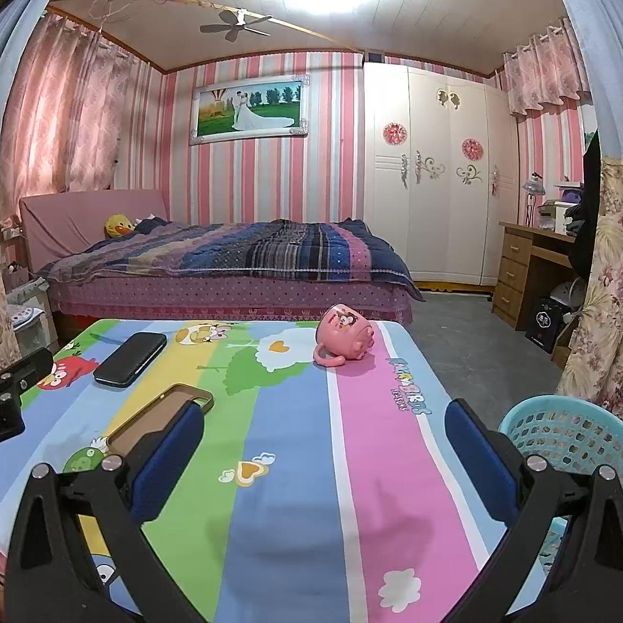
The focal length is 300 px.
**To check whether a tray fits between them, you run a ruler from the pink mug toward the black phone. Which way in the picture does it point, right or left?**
left

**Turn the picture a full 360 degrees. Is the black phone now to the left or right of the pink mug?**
left

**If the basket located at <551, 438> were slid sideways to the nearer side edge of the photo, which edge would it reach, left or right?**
right

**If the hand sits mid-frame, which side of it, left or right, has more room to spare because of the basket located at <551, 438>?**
left

